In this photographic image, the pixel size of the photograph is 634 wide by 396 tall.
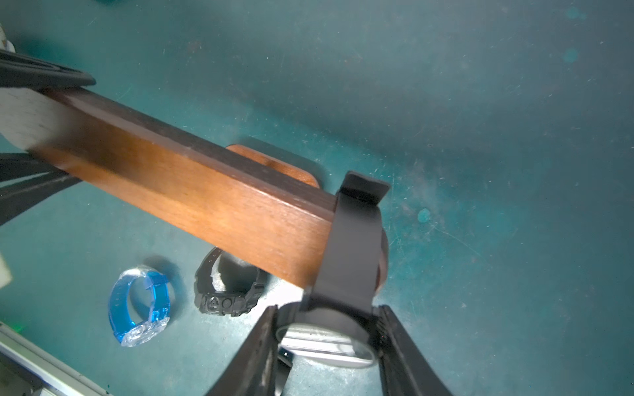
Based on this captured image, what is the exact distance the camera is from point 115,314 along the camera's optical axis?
263 mm

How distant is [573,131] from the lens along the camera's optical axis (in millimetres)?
233

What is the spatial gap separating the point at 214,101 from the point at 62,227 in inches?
10.60

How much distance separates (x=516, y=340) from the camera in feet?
0.754

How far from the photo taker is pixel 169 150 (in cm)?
10.7

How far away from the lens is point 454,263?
24.1 centimetres

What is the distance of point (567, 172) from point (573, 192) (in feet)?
0.069

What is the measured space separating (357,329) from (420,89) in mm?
256

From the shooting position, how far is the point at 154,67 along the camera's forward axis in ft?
0.990

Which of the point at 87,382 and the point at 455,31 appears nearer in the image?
the point at 455,31

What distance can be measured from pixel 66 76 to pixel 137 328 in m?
0.239

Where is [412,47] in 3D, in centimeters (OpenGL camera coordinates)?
(10.3, 15.8, -25.8)

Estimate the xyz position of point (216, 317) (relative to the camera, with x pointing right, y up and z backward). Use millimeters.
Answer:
(-132, -142, -271)

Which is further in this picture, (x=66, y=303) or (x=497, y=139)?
(x=66, y=303)

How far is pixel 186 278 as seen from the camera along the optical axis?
27.8 cm

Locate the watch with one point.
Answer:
(350, 261)

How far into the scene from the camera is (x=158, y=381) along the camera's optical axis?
10.87 inches
